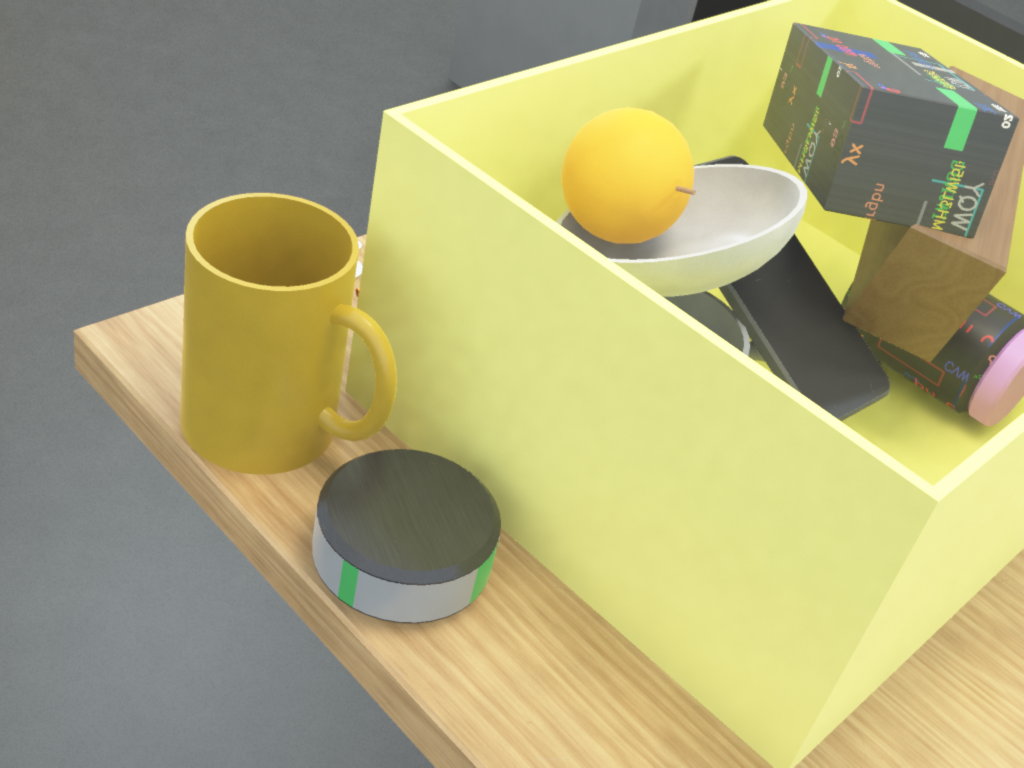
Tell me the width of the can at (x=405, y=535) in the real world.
~0.082 m
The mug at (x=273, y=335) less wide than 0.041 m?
no
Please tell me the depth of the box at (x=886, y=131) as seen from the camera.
~0.615 m
